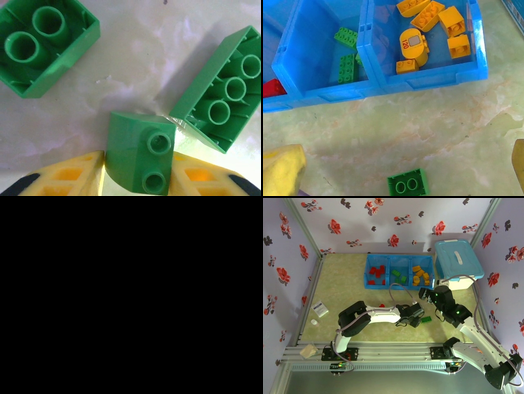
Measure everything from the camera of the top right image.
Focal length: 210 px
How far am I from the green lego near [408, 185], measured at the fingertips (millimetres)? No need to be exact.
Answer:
203
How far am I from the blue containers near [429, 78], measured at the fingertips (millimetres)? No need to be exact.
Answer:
206
